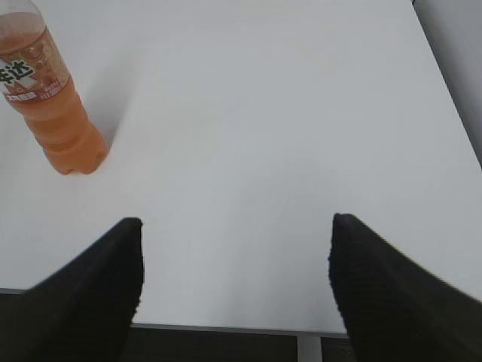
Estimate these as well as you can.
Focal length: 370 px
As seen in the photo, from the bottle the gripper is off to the right.
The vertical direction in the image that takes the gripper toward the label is up.
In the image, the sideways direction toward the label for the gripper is left.
